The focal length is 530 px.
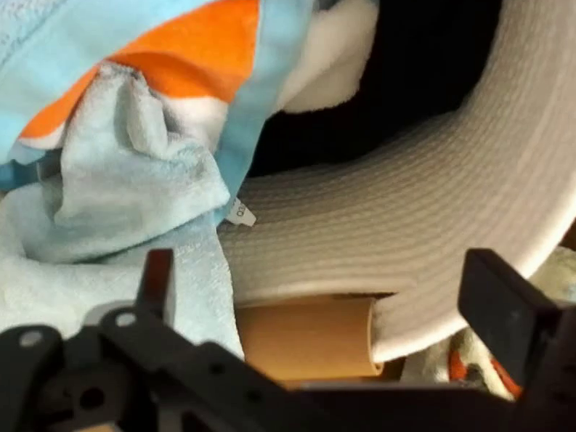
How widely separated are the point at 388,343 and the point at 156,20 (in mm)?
168

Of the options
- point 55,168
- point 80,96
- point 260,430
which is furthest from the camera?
point 55,168

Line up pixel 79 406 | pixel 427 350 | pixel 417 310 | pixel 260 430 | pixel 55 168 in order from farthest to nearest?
pixel 427 350
pixel 55 168
pixel 417 310
pixel 79 406
pixel 260 430

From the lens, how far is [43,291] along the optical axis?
25.7cm

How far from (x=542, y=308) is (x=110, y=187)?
221mm

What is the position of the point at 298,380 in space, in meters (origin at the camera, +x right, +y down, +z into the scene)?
(0.005, 0.082, 0.266)

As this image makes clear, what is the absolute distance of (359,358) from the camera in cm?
24.9

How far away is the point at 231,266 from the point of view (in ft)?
1.09

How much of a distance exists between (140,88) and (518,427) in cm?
25.1

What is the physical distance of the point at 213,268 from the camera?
0.895ft

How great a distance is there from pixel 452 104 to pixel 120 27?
0.21 m

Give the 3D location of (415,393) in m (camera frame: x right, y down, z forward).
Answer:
(0.023, 0.032, 0.100)

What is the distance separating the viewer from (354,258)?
0.968 feet

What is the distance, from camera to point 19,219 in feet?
0.96

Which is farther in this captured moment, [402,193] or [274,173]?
[274,173]

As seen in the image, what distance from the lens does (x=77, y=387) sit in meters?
0.11

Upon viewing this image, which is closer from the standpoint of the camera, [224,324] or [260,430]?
[260,430]

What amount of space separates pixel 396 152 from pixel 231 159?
4.41 inches

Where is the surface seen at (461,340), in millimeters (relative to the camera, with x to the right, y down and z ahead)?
(116, 84, 379)

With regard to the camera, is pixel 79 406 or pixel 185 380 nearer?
pixel 185 380

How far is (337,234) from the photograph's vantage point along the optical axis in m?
0.32

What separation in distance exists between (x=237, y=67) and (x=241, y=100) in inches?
1.37

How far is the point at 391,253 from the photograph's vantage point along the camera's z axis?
28.9 cm
